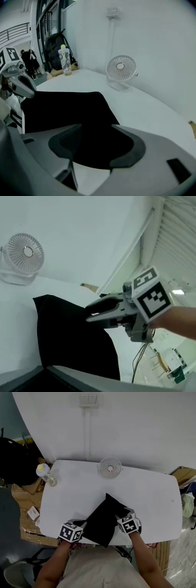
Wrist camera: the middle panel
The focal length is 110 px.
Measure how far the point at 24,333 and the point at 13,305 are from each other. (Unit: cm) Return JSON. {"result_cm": 9.9}
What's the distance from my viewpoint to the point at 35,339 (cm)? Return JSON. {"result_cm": 19.0}
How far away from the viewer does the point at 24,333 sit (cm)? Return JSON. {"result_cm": 18.1}
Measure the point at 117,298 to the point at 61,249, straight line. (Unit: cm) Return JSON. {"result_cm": 55.6}
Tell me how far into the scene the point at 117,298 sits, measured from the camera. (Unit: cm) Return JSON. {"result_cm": 29.3}
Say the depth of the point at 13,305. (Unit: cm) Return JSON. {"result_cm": 22.1}
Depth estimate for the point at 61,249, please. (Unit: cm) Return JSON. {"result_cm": 67.4}
